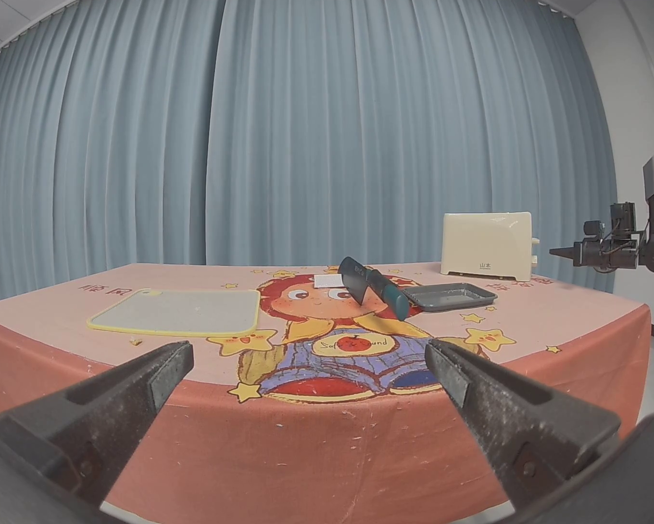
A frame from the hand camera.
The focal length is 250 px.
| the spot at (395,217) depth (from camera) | 1.268 meters |
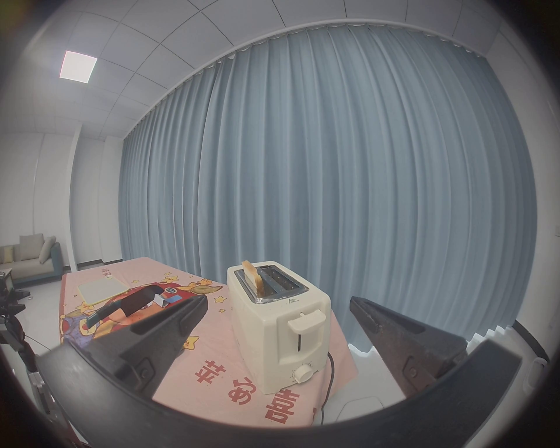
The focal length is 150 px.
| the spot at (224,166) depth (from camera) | 1.133 meters |
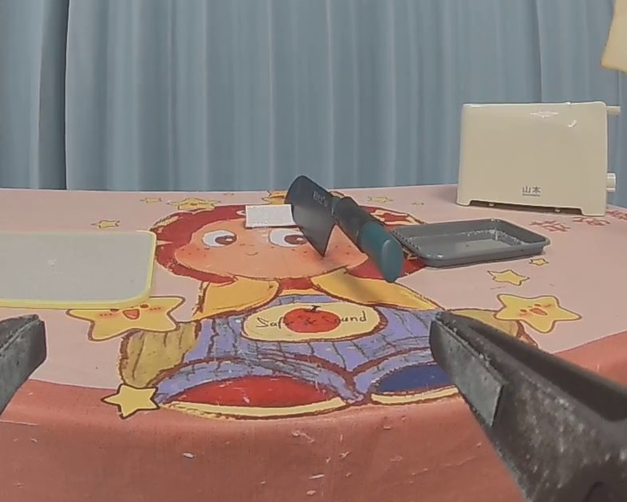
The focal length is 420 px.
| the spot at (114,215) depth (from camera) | 0.547 meters |
